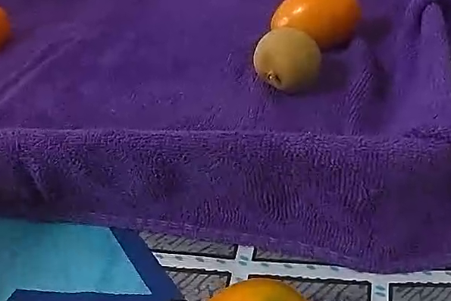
Which horizontal direction in the frame leads the purple towel near (122,109) to the yellow-green fruit near (286,54)?
(1) right
(2) left
Answer:
1
On screen, must the purple towel near (122,109) move down or up to reach the yellow-green fruit near (286,54)?
(1) up
(2) down
Answer:
1
Does the yellow-green fruit near (286,54) measure under 5 centimeters across?
(1) Yes
(2) No
Answer:
1
